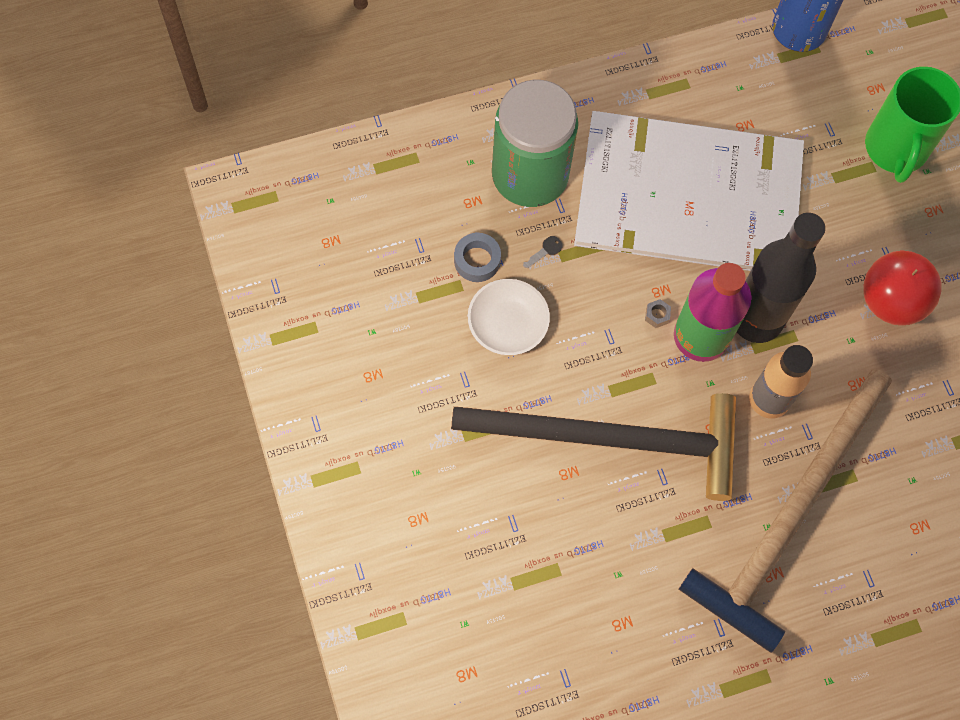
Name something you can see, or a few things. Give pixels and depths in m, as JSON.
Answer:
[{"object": "jar", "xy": [534, 143], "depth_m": 1.429}, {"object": "nut", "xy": [661, 307], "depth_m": 1.513}]

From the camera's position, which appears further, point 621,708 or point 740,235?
point 740,235

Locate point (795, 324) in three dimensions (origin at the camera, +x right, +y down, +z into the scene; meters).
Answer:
(0.346, -0.039, 1.518)

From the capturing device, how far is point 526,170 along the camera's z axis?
1.472 meters

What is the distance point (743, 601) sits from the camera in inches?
54.63

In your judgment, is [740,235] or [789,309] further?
[740,235]

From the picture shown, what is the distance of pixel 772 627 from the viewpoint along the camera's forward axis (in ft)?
4.524

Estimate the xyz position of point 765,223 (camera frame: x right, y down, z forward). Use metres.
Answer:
(0.319, -0.152, 1.545)

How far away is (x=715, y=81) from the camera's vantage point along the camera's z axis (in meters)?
1.620

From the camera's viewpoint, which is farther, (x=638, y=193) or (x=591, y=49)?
(x=591, y=49)

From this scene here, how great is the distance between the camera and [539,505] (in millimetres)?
1441

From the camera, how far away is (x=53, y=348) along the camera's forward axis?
97.28 inches

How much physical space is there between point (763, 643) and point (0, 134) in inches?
73.03

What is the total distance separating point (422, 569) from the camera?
141.5cm

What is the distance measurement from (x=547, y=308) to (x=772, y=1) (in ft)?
4.965

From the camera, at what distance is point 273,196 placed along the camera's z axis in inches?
61.23

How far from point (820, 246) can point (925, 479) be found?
11.14 inches

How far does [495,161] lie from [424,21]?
1296 mm
